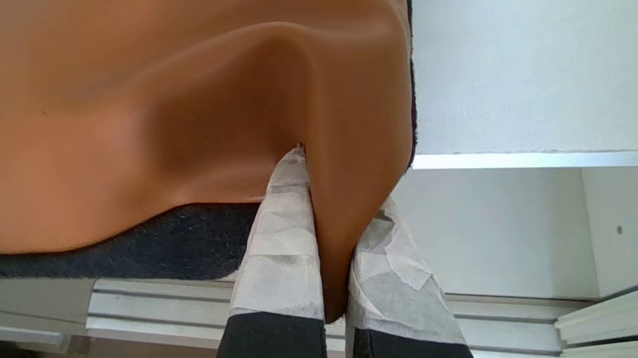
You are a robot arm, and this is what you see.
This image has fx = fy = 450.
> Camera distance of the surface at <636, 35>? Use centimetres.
The surface at <636, 35> sits about 23.9 centimetres away.
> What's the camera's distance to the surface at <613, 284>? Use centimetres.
I'd estimate 56.8 centimetres.
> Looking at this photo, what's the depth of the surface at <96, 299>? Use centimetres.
70.0 centimetres.
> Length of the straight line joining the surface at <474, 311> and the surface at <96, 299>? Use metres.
I get 0.593 metres.
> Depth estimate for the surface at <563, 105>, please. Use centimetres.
About 23.4 centimetres from the camera.
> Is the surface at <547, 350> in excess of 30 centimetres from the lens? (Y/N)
Y
